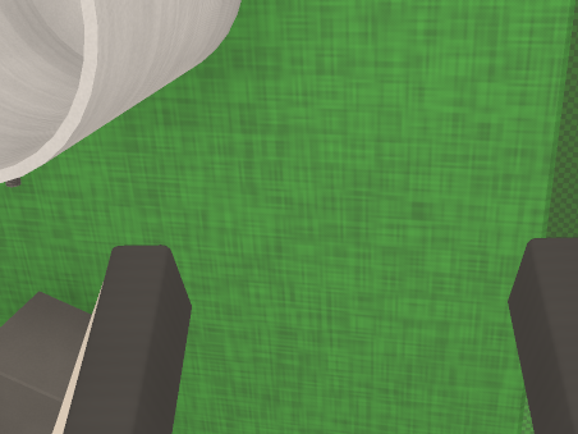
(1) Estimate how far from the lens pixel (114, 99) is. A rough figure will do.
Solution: 16 cm
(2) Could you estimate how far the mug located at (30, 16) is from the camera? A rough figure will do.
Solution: 23 cm
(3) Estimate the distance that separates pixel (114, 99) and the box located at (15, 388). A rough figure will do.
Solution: 16 cm
